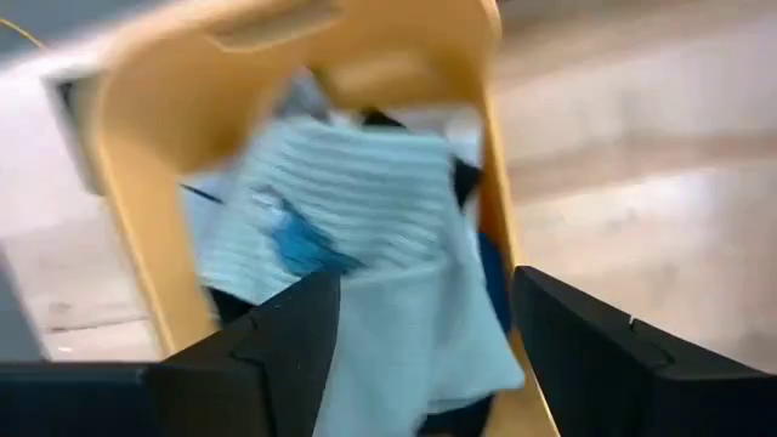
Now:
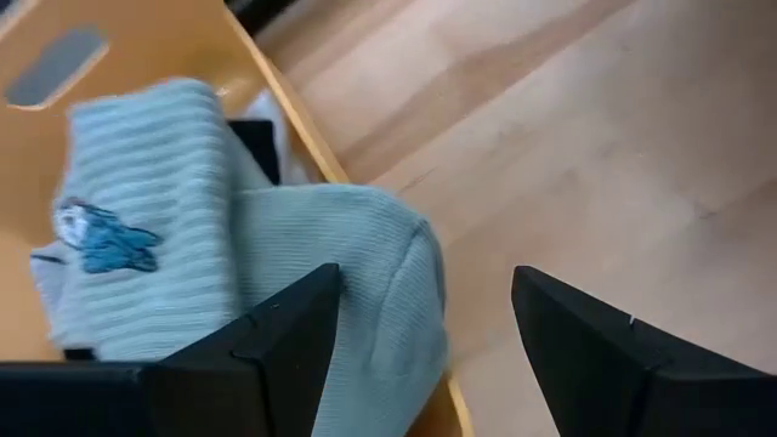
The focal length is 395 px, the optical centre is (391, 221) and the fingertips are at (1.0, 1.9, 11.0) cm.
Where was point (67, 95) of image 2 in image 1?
[276, 46]
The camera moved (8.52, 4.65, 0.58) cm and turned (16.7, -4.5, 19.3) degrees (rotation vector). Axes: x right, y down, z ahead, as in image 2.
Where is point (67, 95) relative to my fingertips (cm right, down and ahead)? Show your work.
Match in image 1: (276, 46)
Lens distortion: small
With the camera's turn undone = (276, 46) rotated by (-16.7, 4.5, -19.3) degrees = (287, 209)
Parallax in x = 287 - 67 = 220 px
Pixels from centre = 287 - 391 = -104 px
Depth = (focal length × move right - pixels from centre × move ahead) / parallax = (395 × 8.52 - (-104) × 0.58) / 220 = (3365.4 - (-60.32)) / 220 = 3425.72 / 220 = 15.6 cm
Right of the camera ≈ -13.0 cm
Down from the camera ≈ -5.1 cm
Offset = (right, down, depth) - fingertips = (-13.0, -5.1, 15.6) - (1.0, 1.9, 11.0) = (-14.0, -7.0, 4.6) cm
Is that point where the fingertips would close? no
